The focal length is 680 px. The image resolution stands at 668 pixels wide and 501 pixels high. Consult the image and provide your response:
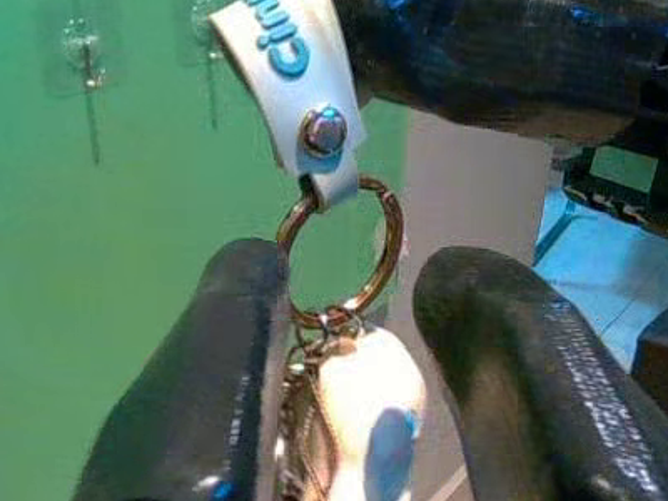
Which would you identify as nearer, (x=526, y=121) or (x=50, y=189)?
(x=526, y=121)

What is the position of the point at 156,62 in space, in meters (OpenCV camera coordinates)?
(-0.122, -0.129, 0.453)

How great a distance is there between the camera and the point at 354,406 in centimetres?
11.1

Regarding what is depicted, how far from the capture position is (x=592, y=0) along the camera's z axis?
0.351 feet

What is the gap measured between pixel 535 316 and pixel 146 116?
423mm

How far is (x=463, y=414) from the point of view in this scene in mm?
86

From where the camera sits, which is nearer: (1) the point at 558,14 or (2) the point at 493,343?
(2) the point at 493,343

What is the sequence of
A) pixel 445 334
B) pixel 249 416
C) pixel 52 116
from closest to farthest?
pixel 249 416 < pixel 445 334 < pixel 52 116

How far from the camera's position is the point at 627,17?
4.30 inches

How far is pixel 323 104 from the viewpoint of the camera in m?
0.106

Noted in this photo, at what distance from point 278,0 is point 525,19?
0.038m

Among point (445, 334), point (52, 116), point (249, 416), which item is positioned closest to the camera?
point (249, 416)

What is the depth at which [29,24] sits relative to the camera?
0.381m

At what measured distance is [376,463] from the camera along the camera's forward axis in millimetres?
110

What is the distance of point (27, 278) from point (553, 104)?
15.72 inches

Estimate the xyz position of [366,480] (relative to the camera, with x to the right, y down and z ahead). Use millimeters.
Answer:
(5, 36, 108)

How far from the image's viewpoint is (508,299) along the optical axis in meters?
0.085

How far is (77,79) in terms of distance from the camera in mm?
414

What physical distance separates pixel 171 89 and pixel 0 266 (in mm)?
164

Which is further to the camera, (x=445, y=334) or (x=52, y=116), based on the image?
(x=52, y=116)

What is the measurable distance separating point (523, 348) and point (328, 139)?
4.8 centimetres

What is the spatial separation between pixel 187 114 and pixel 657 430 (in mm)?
460

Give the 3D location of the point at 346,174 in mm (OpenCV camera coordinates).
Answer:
(2, -12, 110)
